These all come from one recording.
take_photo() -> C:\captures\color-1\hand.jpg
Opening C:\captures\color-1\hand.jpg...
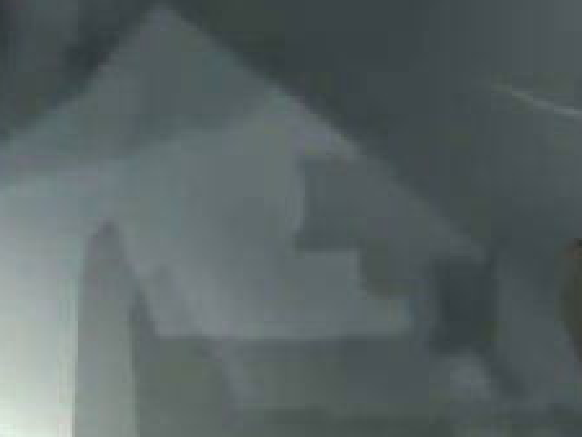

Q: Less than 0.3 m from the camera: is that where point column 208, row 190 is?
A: Yes.
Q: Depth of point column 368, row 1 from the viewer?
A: ~0.251 m.
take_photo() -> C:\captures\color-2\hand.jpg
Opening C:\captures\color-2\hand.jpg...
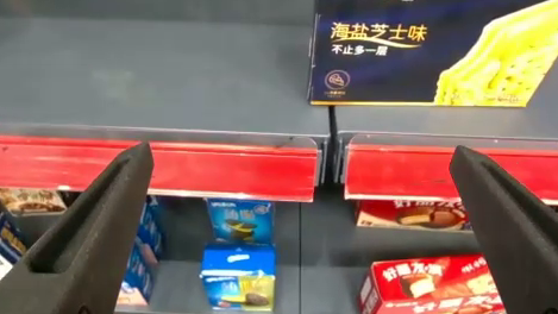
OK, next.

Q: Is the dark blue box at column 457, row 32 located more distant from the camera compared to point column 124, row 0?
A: No.
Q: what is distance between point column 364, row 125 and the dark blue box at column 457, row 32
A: ~0.082 m.
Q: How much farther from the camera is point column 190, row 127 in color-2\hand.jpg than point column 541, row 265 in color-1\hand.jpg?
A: 0.037 m.
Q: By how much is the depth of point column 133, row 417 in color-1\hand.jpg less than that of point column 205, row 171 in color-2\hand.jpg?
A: 0.063 m.
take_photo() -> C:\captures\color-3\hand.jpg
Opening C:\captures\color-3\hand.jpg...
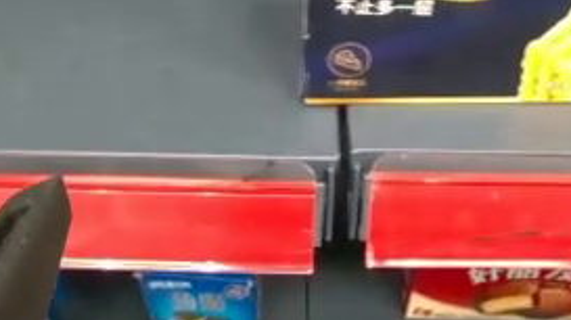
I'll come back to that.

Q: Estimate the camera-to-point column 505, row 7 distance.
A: ~0.261 m.
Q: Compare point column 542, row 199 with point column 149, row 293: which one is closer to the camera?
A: Point column 542, row 199.
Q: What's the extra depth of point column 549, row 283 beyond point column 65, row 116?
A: ~0.355 m.
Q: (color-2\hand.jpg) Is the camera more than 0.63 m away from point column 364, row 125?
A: No.
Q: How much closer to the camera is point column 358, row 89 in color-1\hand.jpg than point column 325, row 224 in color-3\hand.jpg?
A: 0.038 m.
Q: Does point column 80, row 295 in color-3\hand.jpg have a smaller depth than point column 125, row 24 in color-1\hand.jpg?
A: No.
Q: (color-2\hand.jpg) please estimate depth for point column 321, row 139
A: ~0.273 m.
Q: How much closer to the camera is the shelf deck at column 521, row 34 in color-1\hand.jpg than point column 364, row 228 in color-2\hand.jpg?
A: 0.424 m.
